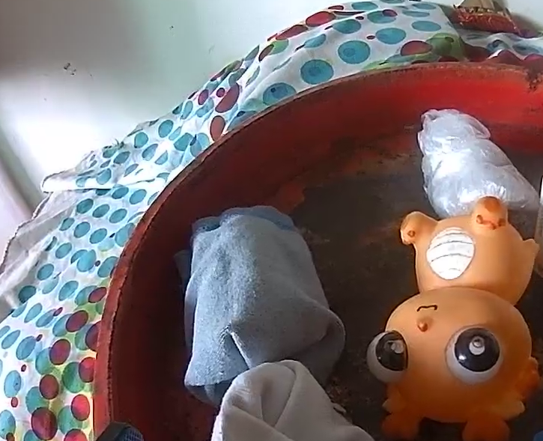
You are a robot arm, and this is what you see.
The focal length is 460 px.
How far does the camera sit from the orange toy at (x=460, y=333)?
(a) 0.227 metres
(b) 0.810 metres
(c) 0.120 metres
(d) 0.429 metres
c
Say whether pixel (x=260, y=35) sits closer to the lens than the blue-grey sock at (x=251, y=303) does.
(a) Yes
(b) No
b
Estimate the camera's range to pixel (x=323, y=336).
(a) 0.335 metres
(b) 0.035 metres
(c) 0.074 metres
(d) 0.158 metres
d
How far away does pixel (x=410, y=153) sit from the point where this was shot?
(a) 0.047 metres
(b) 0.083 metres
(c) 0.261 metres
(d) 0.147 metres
c
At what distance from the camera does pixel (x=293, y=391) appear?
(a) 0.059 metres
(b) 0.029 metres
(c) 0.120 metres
c
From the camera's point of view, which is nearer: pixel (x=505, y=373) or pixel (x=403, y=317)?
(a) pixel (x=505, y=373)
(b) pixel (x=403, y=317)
a
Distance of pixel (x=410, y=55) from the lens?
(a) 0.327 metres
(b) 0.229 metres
a
